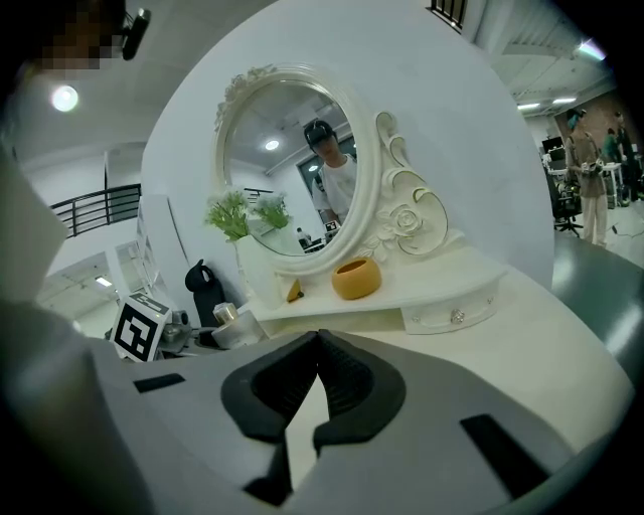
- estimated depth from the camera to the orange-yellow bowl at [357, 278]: 10.4 inches
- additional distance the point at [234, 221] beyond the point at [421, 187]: 4.1 inches
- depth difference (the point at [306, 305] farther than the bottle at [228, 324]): 6.7 inches
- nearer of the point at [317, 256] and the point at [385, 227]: the point at [385, 227]
